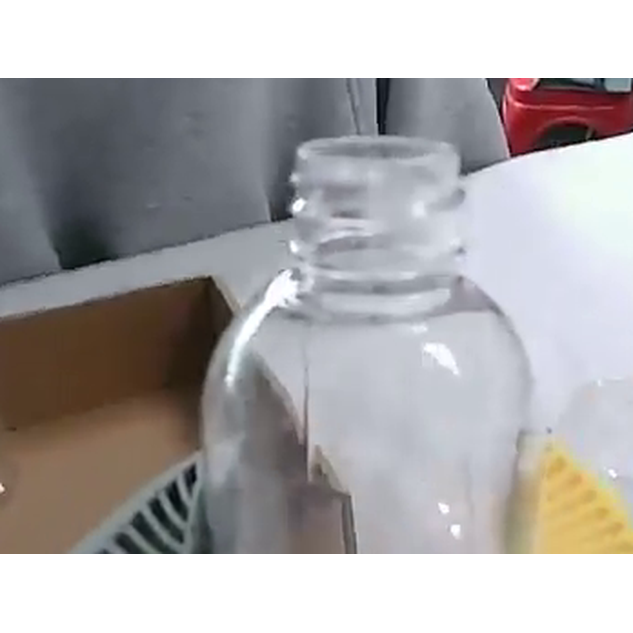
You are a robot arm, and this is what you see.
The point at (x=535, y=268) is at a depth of 452 millimeters.
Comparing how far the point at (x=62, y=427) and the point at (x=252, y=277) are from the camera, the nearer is the point at (x=62, y=427).
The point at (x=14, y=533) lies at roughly 310 millimeters from the camera.
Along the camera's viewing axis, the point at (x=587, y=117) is 1534 millimeters out.
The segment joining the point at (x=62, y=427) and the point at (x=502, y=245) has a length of 264 millimeters.
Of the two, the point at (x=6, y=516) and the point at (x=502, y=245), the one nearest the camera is the point at (x=6, y=516).
